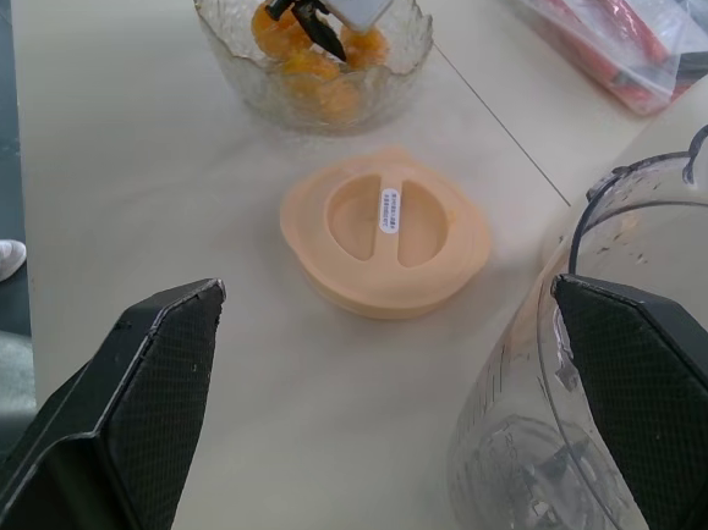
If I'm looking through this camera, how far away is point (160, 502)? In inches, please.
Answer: 2.7
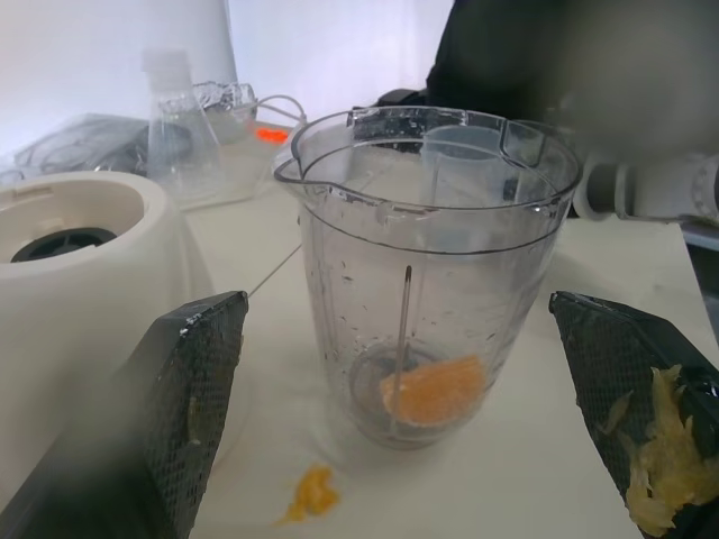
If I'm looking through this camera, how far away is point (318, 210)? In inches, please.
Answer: 6.8
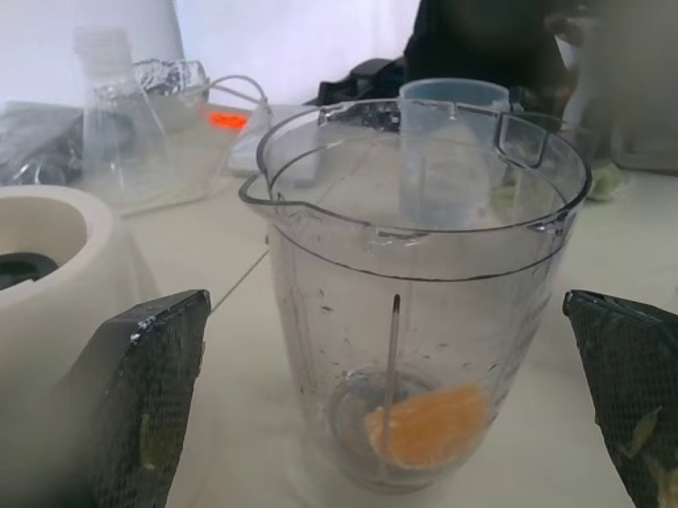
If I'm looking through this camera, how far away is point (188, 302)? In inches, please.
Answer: 3.6
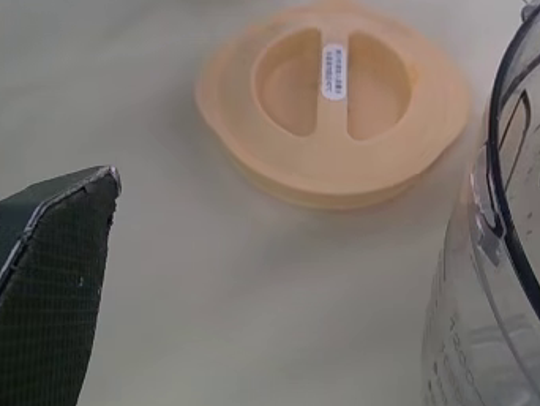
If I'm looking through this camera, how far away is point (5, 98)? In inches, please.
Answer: 13.7
